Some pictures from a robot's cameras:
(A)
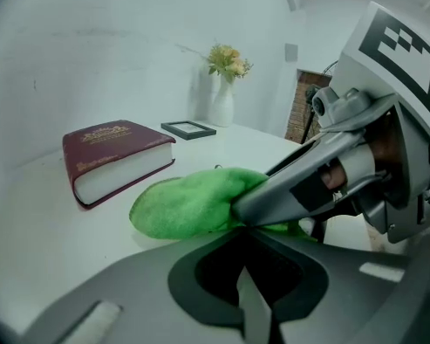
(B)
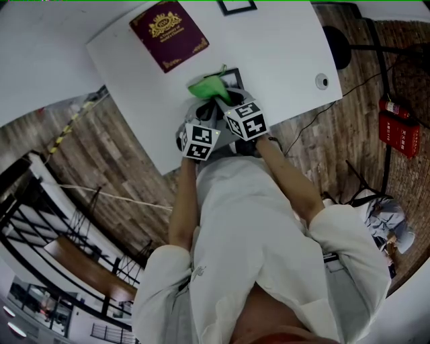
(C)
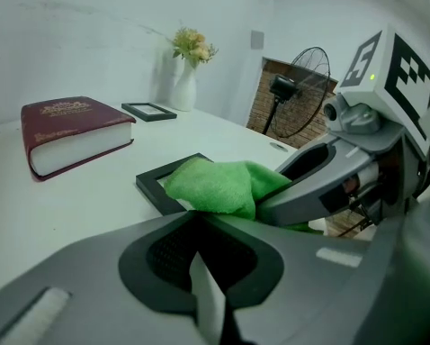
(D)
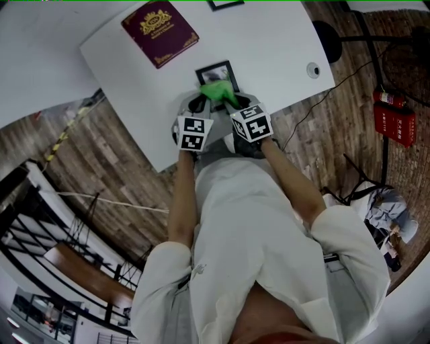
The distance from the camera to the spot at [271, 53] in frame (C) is 117 cm.
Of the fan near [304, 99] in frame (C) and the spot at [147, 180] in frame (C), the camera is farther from the fan near [304, 99] in frame (C).
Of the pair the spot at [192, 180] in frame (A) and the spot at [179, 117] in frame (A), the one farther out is the spot at [179, 117] in frame (A).
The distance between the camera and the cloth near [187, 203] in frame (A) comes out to 9 cm.
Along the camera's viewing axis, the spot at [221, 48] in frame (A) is 33 cm out.
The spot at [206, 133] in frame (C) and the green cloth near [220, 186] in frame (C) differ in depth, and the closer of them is the green cloth near [220, 186] in frame (C).
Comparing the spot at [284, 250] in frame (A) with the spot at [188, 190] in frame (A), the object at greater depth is the spot at [188, 190] in frame (A).
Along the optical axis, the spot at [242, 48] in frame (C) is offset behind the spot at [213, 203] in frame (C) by 88 cm.
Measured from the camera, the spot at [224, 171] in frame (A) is 11 cm away.
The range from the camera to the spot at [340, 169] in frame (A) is 5 cm.
